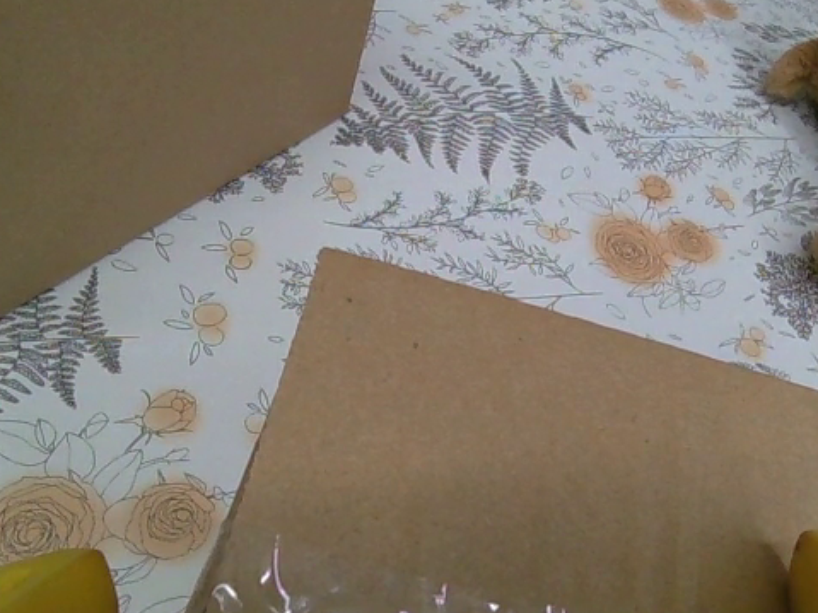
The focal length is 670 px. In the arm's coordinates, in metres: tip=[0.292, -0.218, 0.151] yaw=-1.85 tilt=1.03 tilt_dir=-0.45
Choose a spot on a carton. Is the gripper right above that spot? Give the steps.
Carton: pixel (86, 74)
Going straight down, the gripper lands at: (443, 575)
Gap right in the picture ≈ -0.093 m
Gap up in the picture ≈ 0.151 m
Picture right, in the arm's axes = (cos(yaw), sin(yaw)) = (cos(-1.85), sin(-1.85)) = (-0.276, -0.961)
Picture up, in the arm's axes = (-sin(yaw), cos(yaw)) = (0.961, -0.276)
Move = gap right × picture right + gap up × picture up = -0.093 × (-0.276, -0.961) + 0.151 × (0.961, -0.276) = (0.171, 0.048) m
Goal = tip + move = (0.292, -0.218) + (0.171, 0.048) = (0.463, -0.170) m
Length of the move = √(0.171² + 0.048²) = 0.178 m
Lined up (within 0.02 m)? 0.178 ≥ 0.02, so no
